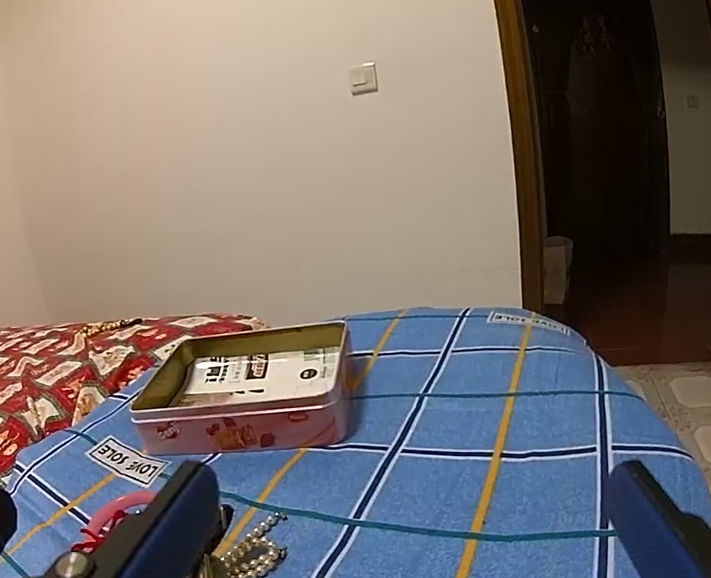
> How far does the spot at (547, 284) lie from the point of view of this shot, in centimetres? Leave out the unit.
197.9
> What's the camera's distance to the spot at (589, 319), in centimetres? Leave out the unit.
197.2
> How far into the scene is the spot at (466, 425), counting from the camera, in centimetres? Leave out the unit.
35.0
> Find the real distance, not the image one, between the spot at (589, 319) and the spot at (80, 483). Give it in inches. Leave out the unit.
83.0
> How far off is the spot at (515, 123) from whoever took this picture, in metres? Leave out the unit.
1.290
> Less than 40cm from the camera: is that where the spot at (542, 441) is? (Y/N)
Y
